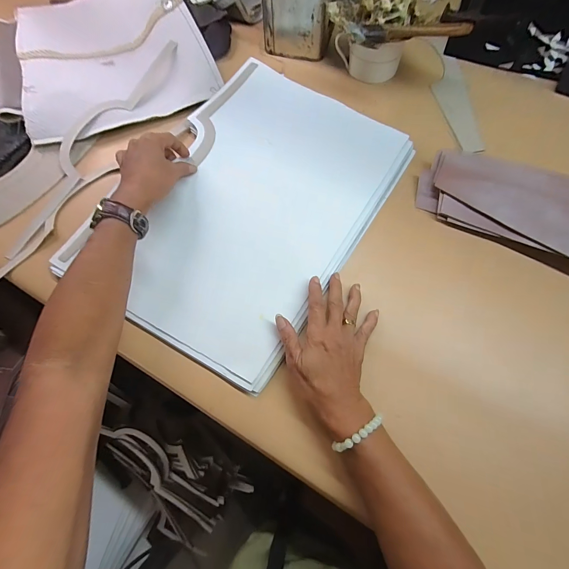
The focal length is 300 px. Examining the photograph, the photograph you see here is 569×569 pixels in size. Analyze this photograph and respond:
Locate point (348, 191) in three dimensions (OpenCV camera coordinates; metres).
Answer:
(0.089, -0.128, 0.407)

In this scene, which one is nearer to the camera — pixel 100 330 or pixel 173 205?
pixel 100 330

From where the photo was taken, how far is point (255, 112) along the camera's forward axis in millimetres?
452

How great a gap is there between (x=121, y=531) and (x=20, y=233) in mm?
601

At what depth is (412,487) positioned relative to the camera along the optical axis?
256 millimetres

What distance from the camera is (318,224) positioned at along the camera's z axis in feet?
1.309

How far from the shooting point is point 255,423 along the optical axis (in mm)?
319

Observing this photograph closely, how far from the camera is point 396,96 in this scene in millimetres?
470

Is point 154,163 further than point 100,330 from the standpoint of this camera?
Yes

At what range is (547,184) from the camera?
363 millimetres

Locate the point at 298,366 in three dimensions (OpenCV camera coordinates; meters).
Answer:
(0.014, 0.082, 0.299)

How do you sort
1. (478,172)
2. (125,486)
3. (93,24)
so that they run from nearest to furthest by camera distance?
(478,172)
(93,24)
(125,486)

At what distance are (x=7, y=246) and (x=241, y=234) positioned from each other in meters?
0.310

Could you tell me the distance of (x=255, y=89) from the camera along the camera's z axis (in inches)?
18.33

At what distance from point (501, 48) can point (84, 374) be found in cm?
74.9

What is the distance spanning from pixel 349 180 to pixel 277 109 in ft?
0.539

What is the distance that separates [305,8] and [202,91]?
0.195 metres

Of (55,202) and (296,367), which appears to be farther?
(55,202)

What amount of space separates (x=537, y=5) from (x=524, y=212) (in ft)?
1.408

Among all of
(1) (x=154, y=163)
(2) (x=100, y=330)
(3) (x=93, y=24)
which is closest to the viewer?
(2) (x=100, y=330)

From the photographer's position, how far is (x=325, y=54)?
513 millimetres

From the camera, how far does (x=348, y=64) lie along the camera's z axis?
1.602 ft

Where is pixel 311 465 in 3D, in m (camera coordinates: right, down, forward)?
(0.027, 0.180, 0.294)
